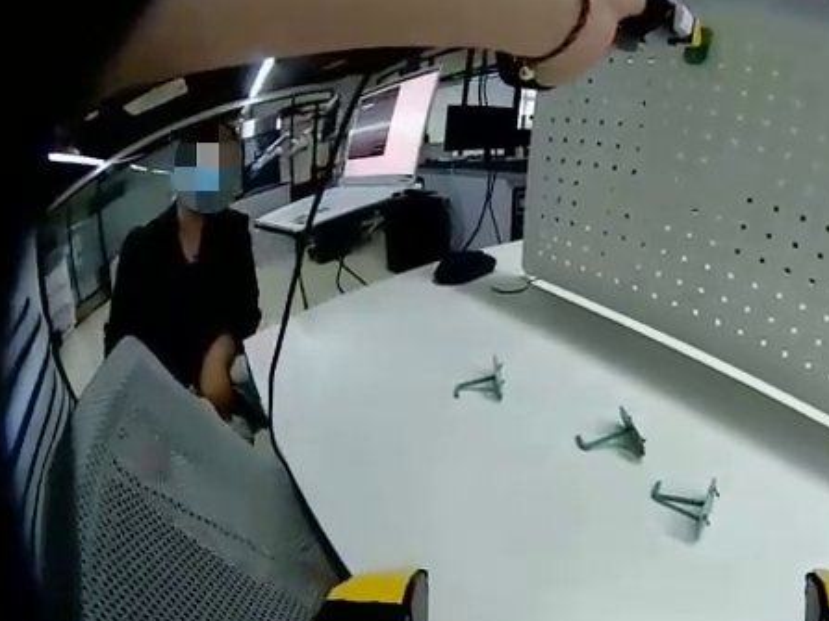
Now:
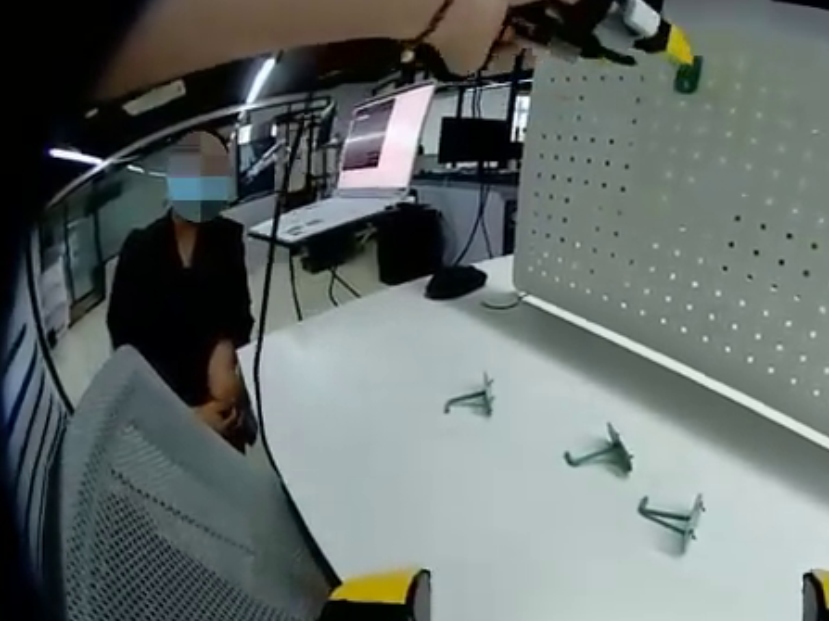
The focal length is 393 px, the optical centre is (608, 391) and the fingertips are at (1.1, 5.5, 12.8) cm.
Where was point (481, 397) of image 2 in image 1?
[491, 381]
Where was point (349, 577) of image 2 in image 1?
[355, 570]
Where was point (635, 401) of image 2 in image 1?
[647, 384]
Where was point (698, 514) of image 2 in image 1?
[712, 499]
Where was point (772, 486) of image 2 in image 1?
[786, 471]
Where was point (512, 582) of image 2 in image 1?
[522, 570]
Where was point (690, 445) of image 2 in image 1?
[704, 429]
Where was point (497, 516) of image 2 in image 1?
[507, 502]
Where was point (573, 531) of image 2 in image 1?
[585, 516]
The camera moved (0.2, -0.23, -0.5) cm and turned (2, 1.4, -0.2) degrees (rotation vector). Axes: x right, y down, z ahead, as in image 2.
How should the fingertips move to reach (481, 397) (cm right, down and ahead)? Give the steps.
In image 1: (491, 381)
Lens distortion: small
Corrected for the turn = (491, 381) rotated by (-2, -1.4, 0.2) degrees = (481, 394)
Parallax in y = 394 - 397 = -3 px, too small to triangulate
Estimated depth ≈ 34.3 cm
Right of the camera ≈ -11.5 cm
Down from the camera ≈ 0.6 cm
From the fingertips = (right, down, depth) - fingertips = (-11.5, 0.6, 34.3) - (1.1, 5.5, 12.8) = (-12.6, -4.9, 21.5) cm
Would the fingertips close on that exact spot? no
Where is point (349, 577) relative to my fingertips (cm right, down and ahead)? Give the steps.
In image 1: (355, 570)
Lens distortion: too large to triangulate
Estimated depth ≈ 17.9 cm
Right of the camera ≈ -15.6 cm
Down from the camera ≈ 11.2 cm
From the fingertips = (right, down, depth) - fingertips = (-15.6, 11.2, 17.9) - (1.1, 5.5, 12.8) = (-16.7, 5.7, 5.1) cm
Would the fingertips close on that exact spot? no
